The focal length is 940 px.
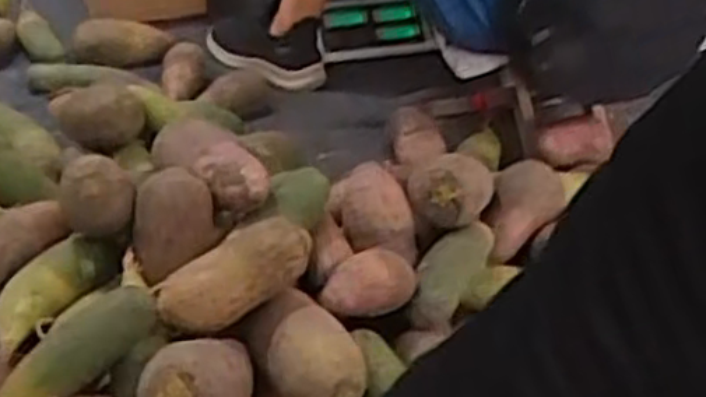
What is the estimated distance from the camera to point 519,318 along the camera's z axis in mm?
341

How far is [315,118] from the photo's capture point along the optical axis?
56.83 inches

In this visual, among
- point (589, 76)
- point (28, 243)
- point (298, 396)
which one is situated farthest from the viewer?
point (589, 76)

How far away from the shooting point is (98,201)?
2.783ft

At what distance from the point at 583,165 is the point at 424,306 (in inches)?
19.02

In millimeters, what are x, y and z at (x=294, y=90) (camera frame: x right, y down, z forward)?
(-97, -174, 1546)

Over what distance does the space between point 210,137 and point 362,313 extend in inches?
9.07

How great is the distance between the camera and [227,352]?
0.75 meters

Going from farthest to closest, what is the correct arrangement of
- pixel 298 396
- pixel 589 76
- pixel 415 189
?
pixel 589 76 > pixel 415 189 > pixel 298 396

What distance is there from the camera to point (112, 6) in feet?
7.07

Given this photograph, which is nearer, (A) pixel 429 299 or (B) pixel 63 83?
(A) pixel 429 299

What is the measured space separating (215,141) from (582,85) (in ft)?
1.68

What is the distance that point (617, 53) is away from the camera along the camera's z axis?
3.920 ft

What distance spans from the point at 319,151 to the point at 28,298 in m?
0.65

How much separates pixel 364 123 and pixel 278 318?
716 mm

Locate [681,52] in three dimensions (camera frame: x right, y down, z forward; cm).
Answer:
(39.7, -17.5, 123.2)

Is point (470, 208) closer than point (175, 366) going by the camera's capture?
No

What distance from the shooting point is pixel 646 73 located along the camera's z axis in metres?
1.24

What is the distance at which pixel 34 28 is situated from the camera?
1596 millimetres

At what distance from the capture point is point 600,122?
1.31 meters

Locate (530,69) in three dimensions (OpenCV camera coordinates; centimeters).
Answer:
(20.3, -14.8, 114.8)

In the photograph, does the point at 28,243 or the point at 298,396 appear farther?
the point at 28,243

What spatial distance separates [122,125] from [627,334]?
101.0 centimetres
